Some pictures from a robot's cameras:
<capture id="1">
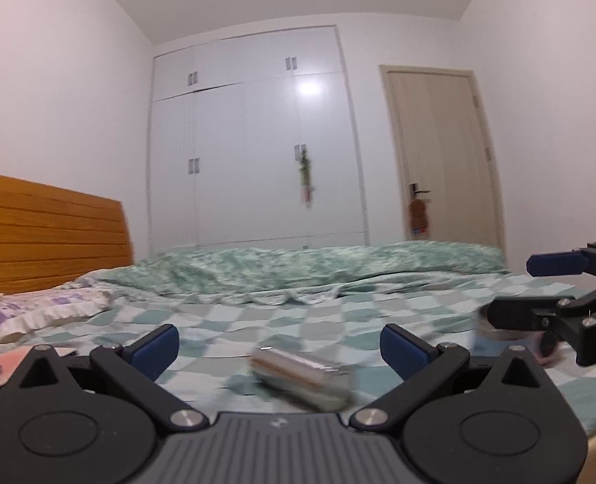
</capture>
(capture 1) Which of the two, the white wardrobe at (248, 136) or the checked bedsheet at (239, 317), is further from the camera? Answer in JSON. {"result": "white wardrobe"}
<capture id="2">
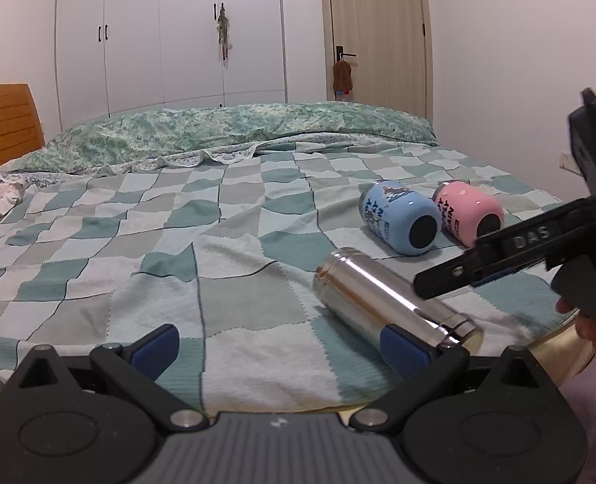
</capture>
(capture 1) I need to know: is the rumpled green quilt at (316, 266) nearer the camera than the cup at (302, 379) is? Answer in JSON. {"result": false}
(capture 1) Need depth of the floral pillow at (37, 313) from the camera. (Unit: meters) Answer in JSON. {"result_m": 0.67}
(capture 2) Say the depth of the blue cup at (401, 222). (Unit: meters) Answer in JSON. {"result_m": 0.38}
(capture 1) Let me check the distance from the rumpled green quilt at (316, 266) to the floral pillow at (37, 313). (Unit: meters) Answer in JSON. {"result_m": 1.01}
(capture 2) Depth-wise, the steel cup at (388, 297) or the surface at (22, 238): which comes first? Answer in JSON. {"result": "steel cup at (388, 297)"}
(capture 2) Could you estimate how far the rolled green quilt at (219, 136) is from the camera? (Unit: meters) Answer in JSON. {"result_m": 1.04}
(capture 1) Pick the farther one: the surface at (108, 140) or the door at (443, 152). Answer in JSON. {"result": "door at (443, 152)"}
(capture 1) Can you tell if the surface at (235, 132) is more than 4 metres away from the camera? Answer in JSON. {"result": false}
